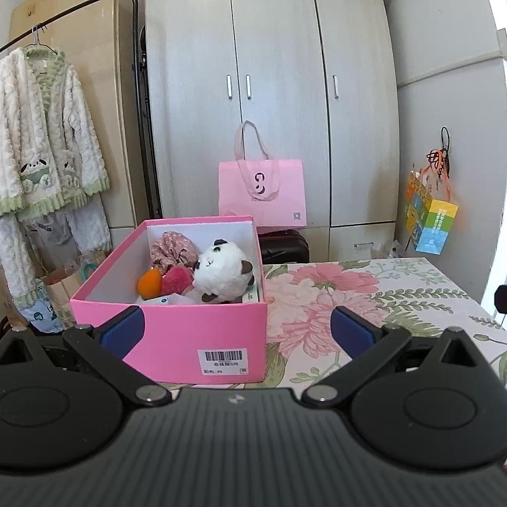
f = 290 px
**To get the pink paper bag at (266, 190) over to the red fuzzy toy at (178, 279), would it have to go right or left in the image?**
left

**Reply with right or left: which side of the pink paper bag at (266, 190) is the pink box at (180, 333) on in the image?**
left

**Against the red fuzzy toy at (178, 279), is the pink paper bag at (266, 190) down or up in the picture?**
up

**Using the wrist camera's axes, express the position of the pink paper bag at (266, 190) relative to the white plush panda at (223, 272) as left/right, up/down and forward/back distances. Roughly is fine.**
right: 13 centimeters, up: 22 centimeters and forward: 67 centimeters

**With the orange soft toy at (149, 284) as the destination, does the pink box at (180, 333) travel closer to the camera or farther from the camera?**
farther

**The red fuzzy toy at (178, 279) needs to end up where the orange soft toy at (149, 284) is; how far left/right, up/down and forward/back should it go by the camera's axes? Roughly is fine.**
left: 5 centimeters, down: 1 centimeter and forward: 1 centimeter

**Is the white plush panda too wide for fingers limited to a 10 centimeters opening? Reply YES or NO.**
NO

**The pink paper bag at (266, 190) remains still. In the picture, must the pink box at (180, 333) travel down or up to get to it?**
up

